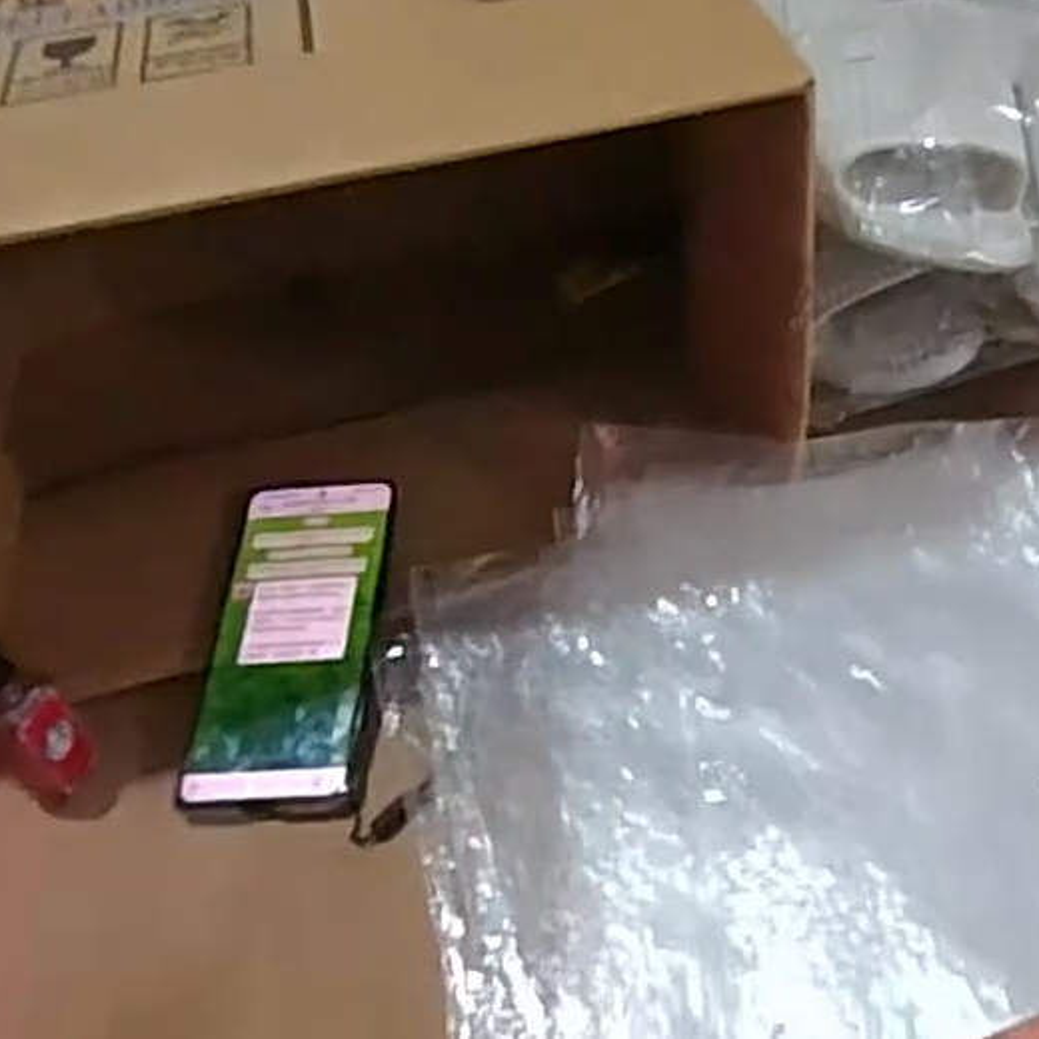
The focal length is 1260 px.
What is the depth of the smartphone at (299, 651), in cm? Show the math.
Edges: (334, 481), (263, 819)
Physical span across the line of sight ≈ 15.6 cm
Span in pixels = √((334 − 263)² + (819 − 481)²) = 345 px
Distance from the camera = focal length × physical span / span in pixels = 1260 × 15.6 / 345 = 57.0 cm
